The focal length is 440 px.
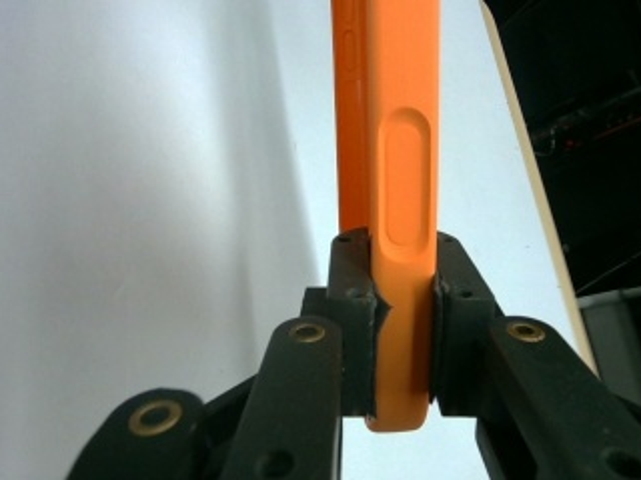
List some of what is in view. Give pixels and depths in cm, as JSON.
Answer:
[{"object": "case", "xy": [387, 151], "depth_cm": 7.7}]

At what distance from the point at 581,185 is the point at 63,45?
6.652ft

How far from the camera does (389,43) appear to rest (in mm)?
72

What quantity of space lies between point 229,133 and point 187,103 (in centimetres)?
2.0

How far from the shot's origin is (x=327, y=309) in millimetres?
80

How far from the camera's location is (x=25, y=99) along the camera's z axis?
0.143m

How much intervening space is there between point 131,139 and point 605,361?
5.706ft

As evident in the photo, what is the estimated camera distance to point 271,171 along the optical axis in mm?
201

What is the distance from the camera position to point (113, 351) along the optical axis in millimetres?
138

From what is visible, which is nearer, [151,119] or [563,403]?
[563,403]

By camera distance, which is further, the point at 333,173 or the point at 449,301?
the point at 333,173

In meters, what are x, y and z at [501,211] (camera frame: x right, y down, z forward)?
(0.153, -0.025, 0.355)

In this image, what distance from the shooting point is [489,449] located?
0.072m

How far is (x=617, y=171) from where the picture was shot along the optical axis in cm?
167.9

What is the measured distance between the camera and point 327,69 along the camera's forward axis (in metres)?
0.252

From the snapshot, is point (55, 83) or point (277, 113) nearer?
point (55, 83)

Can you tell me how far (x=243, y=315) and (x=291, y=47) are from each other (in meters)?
0.149

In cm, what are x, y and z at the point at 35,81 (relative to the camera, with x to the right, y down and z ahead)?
(-9.1, -5.1, 14.6)
